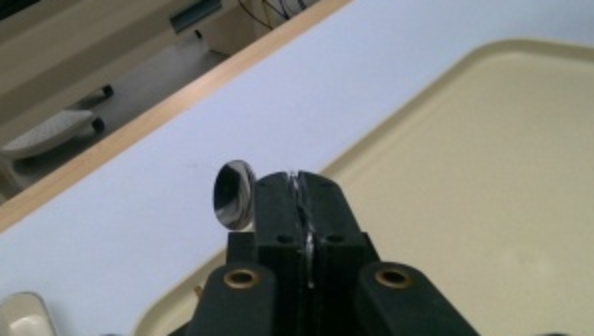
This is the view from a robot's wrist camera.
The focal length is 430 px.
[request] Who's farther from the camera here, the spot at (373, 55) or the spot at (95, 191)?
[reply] The spot at (373, 55).
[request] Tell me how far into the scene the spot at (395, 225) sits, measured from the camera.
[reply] 26.9 cm.
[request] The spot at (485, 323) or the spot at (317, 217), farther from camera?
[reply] The spot at (485, 323).
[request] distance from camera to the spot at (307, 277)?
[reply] 8.4 cm.
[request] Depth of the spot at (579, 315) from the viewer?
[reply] 20.5 cm.
